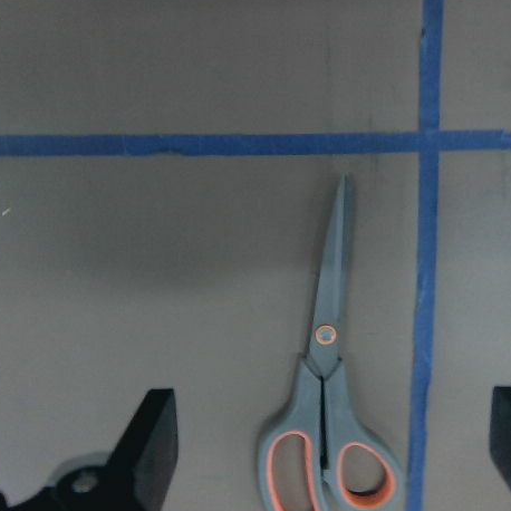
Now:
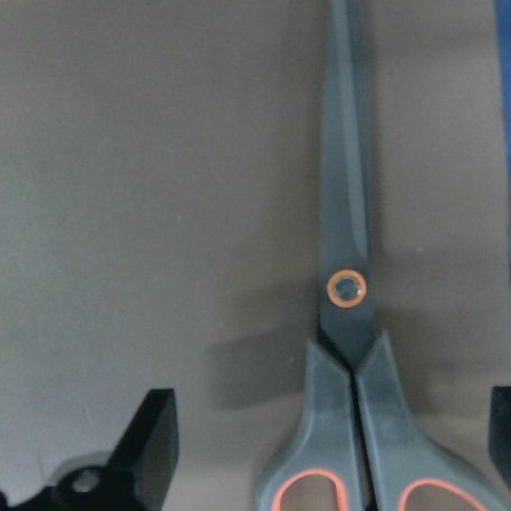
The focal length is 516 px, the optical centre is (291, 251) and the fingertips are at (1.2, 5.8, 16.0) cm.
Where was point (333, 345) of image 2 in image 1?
[314, 363]
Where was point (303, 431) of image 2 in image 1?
[292, 409]
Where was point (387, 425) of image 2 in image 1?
[338, 411]
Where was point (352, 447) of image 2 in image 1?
[317, 421]
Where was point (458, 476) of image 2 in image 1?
[372, 442]
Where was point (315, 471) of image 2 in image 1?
[295, 432]
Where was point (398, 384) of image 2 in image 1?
[346, 391]
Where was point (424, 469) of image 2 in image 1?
[355, 437]
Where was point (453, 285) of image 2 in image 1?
[382, 338]
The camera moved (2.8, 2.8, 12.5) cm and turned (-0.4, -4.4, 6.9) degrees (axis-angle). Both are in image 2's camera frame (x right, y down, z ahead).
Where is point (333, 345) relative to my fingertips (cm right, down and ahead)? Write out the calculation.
Match in image 1: (314, 363)
Lens distortion: small
Without the rotation = (314, 363) rotated by (0.4, 4.4, -6.9) degrees = (367, 354)
Parallax in x = 367 - 333 = 34 px
Pixels from centre = 367 - 291 = 76 px
Depth = (focal length * move right - pixels from centre * move ahead) / parallax = (516 * 2.8 - 76 * 12.5) / 34 = (1444.8 - 950) / 34 = 494.8 / 34 = 14.6 cm
Right of the camera = (x - centre x) * depth / focal length = (333 - 291) * 14.6 / 516 = 1.2 cm
Down from the camera = (y - centre y) * depth / focal length = (345 - 251) * 14.6 / 516 = 2.7 cm
From the fingertips = (right, down, depth) - fingertips = (1.2, 2.7, 14.6) - (1.2, 5.8, 16.0) = (0.0, -3.1, -1.4) cm
Between the fingers? no
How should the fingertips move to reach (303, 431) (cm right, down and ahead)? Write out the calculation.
Match in image 1: (292, 409)
Lens distortion: small
Without the rotation = (292, 409) rotated by (0.4, 4.4, -6.9) degrees = (350, 402)
Parallax in x = 350 - 303 = 47 px
Pixels from centre = 350 - 291 = 59 px
Depth = (focal length * move right - pixels from centre * move ahead) / parallax = (516 * 2.8 - 59 * 12.5) / 47 = (1444.8 - 737.5) / 47 = 707.3 / 47 = 15.0 cm
Right of the camera = (x - centre x) * depth / focal length = (303 - 291) * 15.0 / 516 = 0.3 cm
Down from the camera = (y - centre y) * depth / focal length = (431 - 251) * 15.0 / 516 = 5.2 cm
From the fingertips = (right, down, depth) - fingertips = (0.3, 5.2, 15.0) - (1.2, 5.8, 16.0) = (-0.9, -0.6, -1.0) cm
Between the fingers? yes
